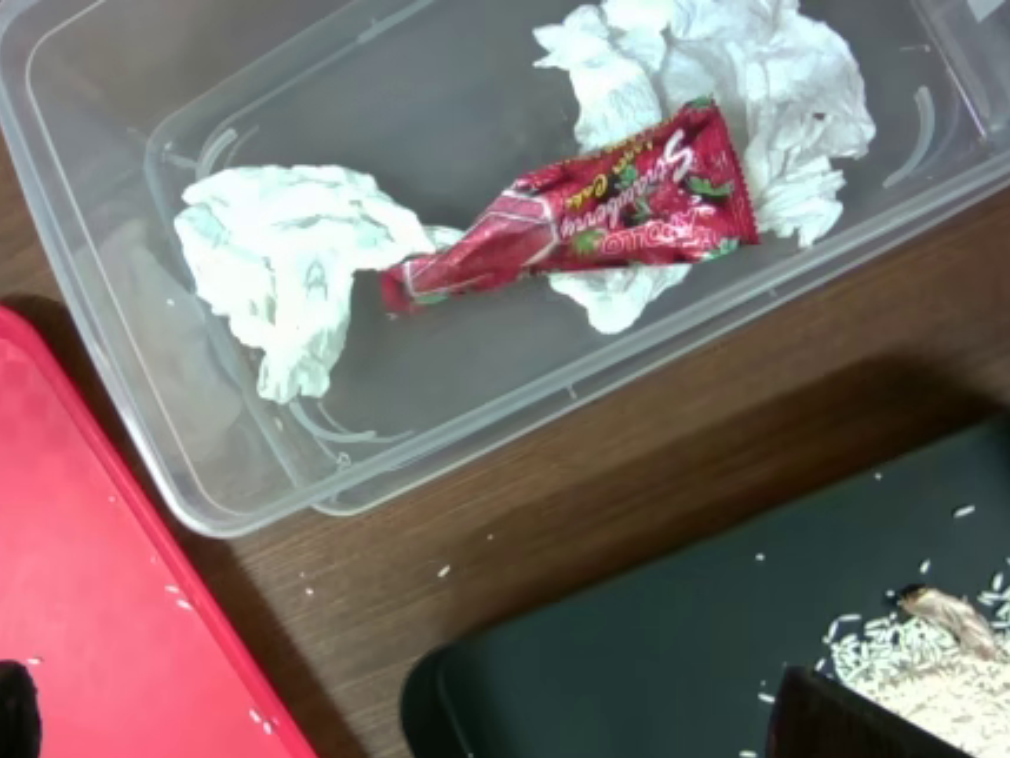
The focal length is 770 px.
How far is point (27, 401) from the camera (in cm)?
34.1
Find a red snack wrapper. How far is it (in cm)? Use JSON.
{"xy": [636, 203], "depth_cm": 27.1}
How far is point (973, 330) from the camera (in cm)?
28.4
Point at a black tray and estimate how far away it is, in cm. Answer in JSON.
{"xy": [585, 716], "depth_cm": 29.9}
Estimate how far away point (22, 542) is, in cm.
33.9
